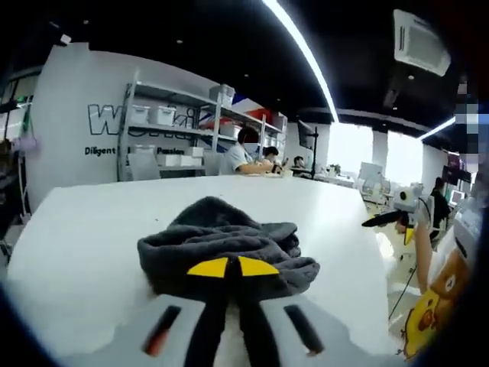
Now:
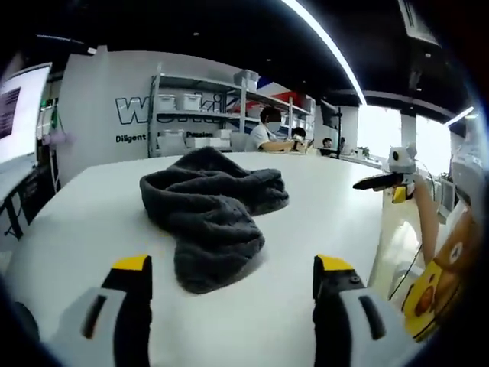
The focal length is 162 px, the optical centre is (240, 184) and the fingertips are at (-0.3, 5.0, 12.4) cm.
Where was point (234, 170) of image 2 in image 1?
[245, 222]
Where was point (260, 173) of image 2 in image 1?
[278, 230]
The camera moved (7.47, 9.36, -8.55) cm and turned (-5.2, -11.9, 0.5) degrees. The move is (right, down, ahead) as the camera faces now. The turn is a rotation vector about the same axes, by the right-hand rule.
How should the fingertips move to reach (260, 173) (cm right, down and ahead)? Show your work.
Same point in image 1: (278, 230)
Lens distortion: small
With the camera's turn undone = (278, 230) rotated by (5.2, 11.9, -0.5) degrees = (315, 217)
Parallax in x = 315 - 260 = 55 px
Pixels from centre = 315 - 240 = 75 px
Depth = (focal length * move right - pixels from centre * move ahead) / parallax = (162 * 7.47 - 75 * (-8.55)) / 55 = (1210.14 - (-641.25)) / 55 = 1851.39 / 55 = 33.7 cm
Right of the camera = (x - centre x) * depth / focal length = (260 - 240) * 33.7 / 162 = 4.2 cm
Down from the camera = (y - centre y) * depth / focal length = (173 - 184) * 33.7 / 162 = -2.3 cm
Offset = (right, down, depth) - fingertips = (4.2, -2.3, 33.7) - (-0.3, 5.0, 12.4) = (4.5, -7.3, 21.3) cm
If I closed now, would that point be between the fingertips? no
